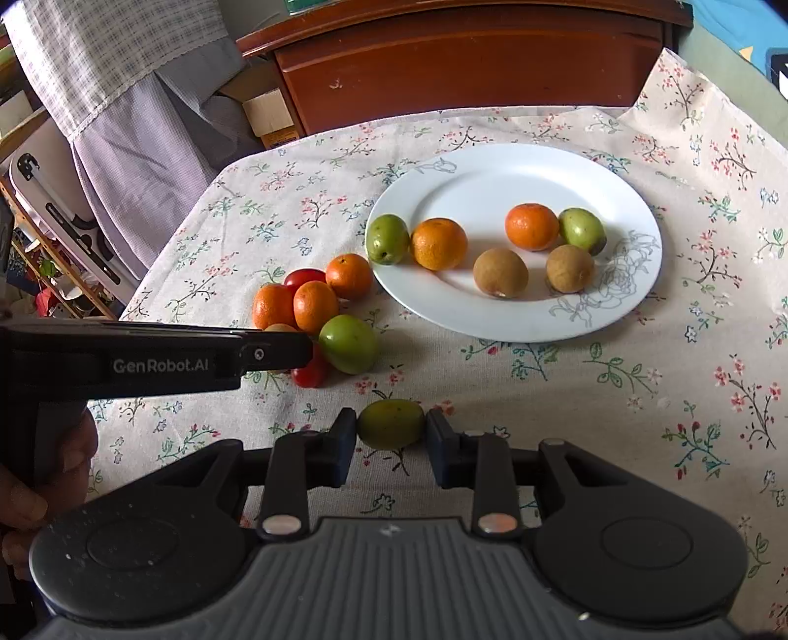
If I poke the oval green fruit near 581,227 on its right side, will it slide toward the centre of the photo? Yes.
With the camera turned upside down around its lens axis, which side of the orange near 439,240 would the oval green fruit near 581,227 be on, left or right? Left.
